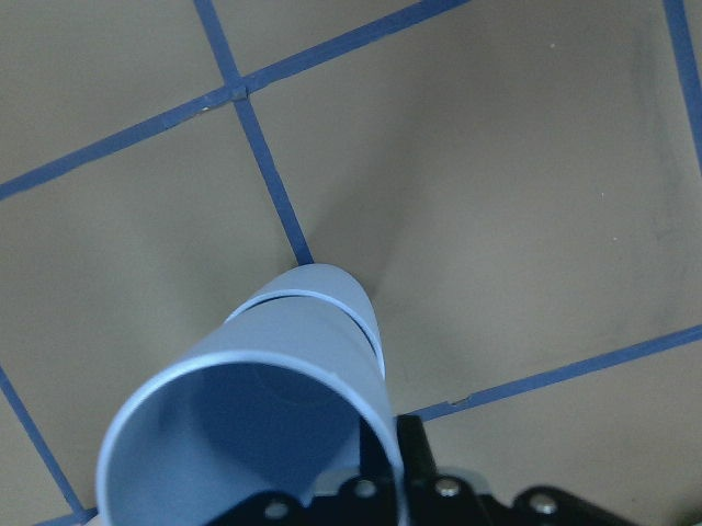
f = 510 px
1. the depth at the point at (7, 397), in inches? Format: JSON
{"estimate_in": 14.4}
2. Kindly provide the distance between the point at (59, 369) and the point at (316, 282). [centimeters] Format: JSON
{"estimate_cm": 22.3}
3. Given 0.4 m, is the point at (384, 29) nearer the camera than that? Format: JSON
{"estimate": true}
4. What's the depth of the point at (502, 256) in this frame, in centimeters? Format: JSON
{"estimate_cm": 31.3}
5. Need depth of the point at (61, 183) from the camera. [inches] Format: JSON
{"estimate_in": 12.6}
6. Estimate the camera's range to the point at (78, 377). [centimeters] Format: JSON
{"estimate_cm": 35.6}
